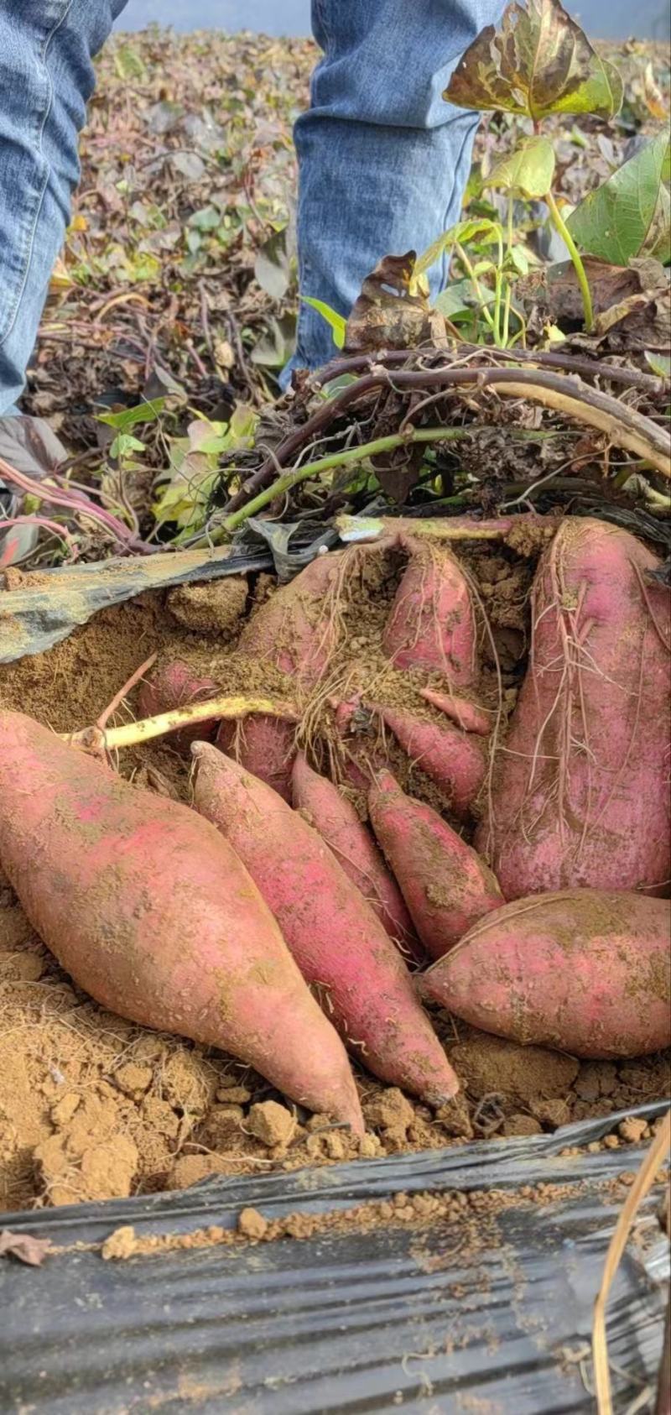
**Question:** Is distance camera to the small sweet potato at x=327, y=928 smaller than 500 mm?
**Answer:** no

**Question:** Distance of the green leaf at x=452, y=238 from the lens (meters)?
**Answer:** 0.816

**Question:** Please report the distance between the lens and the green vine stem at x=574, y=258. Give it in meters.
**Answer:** 0.749

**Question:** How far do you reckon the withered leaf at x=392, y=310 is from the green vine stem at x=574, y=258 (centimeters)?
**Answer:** 10.6

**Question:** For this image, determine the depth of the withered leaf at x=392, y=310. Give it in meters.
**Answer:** 0.795

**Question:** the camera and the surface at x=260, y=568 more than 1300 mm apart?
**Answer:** no

